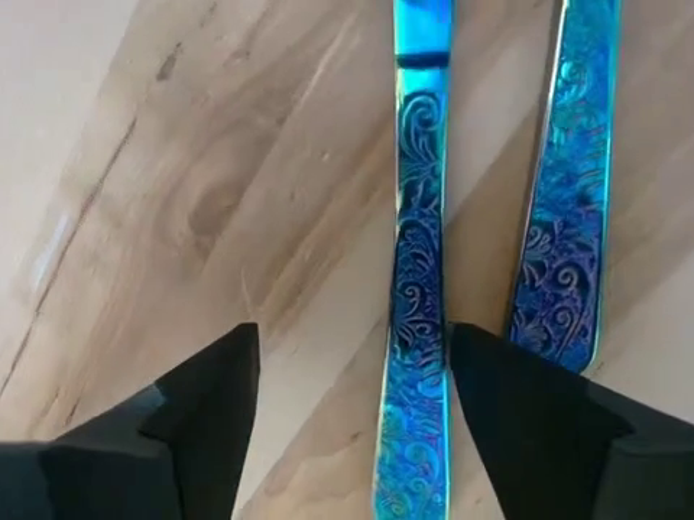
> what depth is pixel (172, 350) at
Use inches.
I'd estimate 4.8 in.
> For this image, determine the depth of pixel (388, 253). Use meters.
It's about 0.111 m away.
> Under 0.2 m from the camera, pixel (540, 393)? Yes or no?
Yes.
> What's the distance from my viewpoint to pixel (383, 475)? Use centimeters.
11.9 cm from the camera.
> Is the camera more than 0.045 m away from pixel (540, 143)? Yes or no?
Yes.
